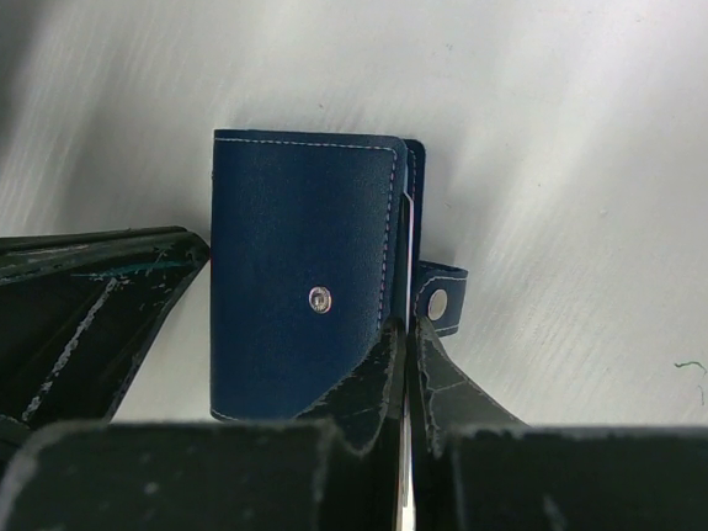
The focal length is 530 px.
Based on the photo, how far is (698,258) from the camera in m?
0.170

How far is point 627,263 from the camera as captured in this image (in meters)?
0.176

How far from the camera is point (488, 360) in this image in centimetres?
19.2

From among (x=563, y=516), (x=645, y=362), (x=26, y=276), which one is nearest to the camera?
(x=563, y=516)

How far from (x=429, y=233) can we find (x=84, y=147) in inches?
5.47

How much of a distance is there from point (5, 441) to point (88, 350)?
3.2 cm

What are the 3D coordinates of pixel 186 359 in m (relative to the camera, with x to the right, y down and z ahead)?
(-0.066, 0.037, 0.220)

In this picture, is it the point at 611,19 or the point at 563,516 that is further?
the point at 611,19

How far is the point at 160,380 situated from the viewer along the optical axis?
22.4 cm

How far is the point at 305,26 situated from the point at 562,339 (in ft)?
0.474

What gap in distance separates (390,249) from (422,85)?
70 mm

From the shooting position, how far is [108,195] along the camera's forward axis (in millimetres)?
219

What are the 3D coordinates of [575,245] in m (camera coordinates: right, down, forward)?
(0.078, -0.007, 0.179)

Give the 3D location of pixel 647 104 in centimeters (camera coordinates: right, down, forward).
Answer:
(9.8, -5.4, 16.8)

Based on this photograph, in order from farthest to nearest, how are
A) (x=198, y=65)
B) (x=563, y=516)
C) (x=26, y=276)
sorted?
(x=198, y=65), (x=26, y=276), (x=563, y=516)

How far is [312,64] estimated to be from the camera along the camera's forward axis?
0.193 m

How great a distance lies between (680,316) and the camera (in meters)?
0.174

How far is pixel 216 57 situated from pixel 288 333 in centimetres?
10.7

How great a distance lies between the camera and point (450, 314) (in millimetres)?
181

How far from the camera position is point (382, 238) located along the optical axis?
0.149m

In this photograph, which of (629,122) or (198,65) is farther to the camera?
(198,65)

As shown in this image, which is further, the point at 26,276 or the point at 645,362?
the point at 645,362

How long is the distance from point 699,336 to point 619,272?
0.036 metres
